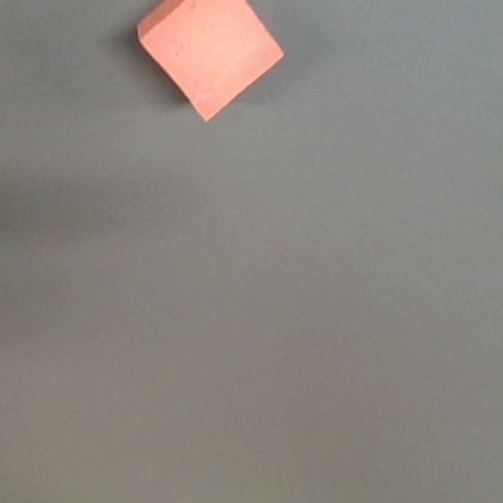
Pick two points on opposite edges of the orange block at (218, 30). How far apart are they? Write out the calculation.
Real size ≈ 5.7 cm
Edges: (167, 73), (247, 6)
Size in the image = sqrt((247 - 167)^2 + (73 - 6)^2) = 104 px
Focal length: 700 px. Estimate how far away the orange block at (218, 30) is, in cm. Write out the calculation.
Depth = focal length * real size / size in the image = 700 * 5.7 / 104 = 38.4 cm
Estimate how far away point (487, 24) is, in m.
0.447
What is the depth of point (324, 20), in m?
0.441
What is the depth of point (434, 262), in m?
0.534
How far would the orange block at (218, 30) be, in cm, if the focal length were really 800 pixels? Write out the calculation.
Depth = focal length * real size / size in the image = 800 * 5.7 / 104 = 43.8 cm
